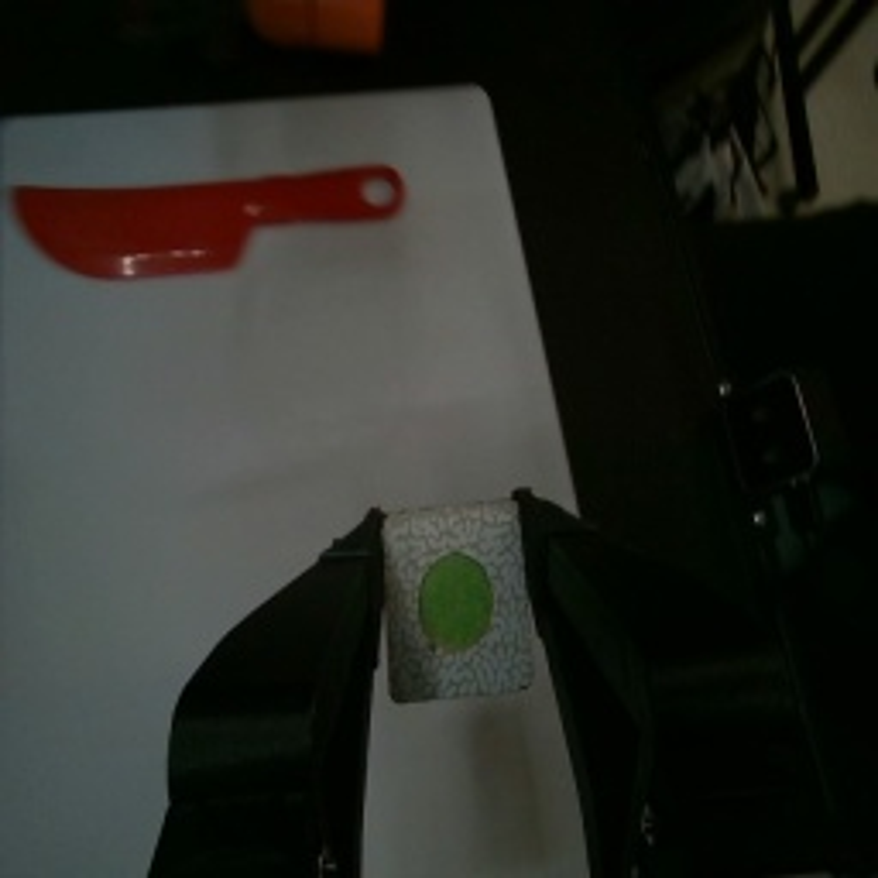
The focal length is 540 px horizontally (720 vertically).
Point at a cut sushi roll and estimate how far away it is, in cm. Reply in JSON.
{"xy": [457, 608], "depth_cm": 12.1}
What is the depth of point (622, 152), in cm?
32.8
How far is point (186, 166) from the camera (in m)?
0.278
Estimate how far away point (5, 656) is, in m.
0.226
